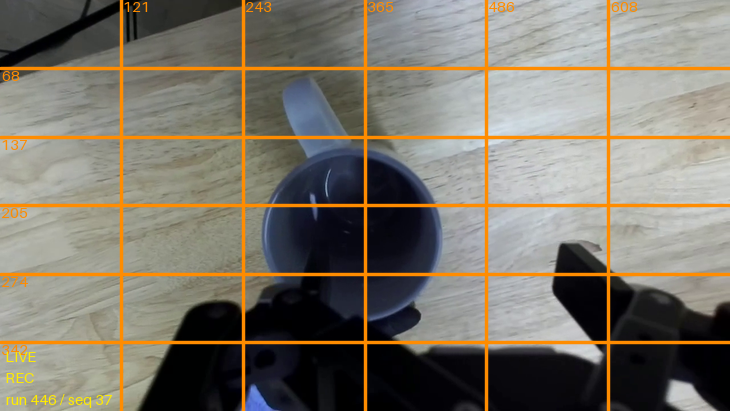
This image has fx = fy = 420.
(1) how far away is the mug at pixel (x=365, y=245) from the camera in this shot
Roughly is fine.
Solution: The distance from the camera to the mug at pixel (x=365, y=245) comes out to 30 centimetres.
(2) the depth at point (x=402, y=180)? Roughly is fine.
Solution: Point (x=402, y=180) is at a depth of 30 centimetres.
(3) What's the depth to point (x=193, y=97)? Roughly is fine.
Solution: The distance from the camera to point (x=193, y=97) comes out to 31 centimetres.
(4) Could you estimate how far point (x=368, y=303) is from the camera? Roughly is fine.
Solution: From the lens, point (x=368, y=303) is about 21 centimetres away.
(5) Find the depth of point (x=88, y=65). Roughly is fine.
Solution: In this image, the depth of point (x=88, y=65) is roughly 30 centimetres.
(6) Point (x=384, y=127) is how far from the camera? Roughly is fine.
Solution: The distance between the lens and point (x=384, y=127) is 31 centimetres.
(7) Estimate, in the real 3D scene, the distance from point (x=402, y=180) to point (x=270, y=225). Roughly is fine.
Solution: Taking depth into account, point (x=402, y=180) and point (x=270, y=225) are 13 centimetres apart.
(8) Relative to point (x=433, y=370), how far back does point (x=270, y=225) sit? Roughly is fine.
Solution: Behind point (x=433, y=370), at a greater camera distance, sits point (x=270, y=225), by 12 centimetres.
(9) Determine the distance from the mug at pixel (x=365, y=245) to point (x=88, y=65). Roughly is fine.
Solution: The 3D distance between the mug at pixel (x=365, y=245) and point (x=88, y=65) comes to 24 centimetres.
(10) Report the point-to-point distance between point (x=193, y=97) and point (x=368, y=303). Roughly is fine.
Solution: Point (x=368, y=303) lies at a distance from point (x=193, y=97) of about 20 centimetres.
